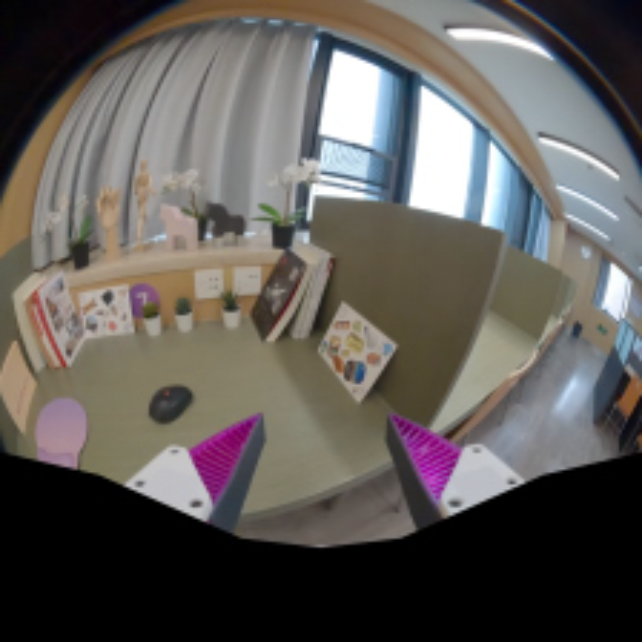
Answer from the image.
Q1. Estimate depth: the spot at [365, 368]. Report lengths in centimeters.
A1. 53.1 cm

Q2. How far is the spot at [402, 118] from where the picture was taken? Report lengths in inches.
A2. 45.7 in

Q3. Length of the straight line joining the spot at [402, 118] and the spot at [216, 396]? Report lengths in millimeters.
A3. 1789 mm

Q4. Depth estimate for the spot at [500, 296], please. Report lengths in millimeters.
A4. 1096 mm

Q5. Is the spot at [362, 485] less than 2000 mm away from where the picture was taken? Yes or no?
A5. yes

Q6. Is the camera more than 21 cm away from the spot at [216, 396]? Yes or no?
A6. yes

